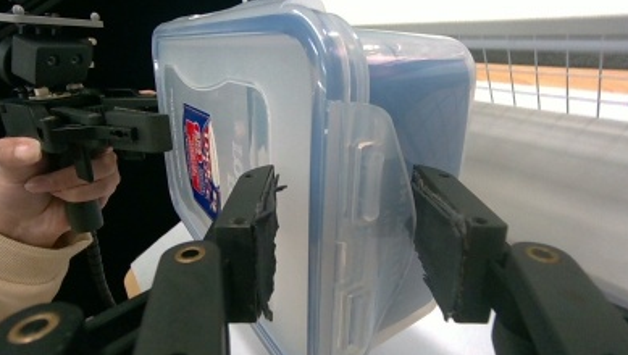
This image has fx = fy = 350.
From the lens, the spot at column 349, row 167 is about 86 mm away.
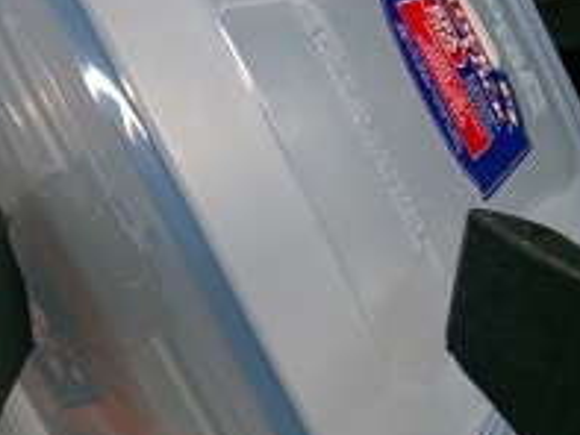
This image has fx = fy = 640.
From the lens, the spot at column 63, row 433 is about 119 mm away.
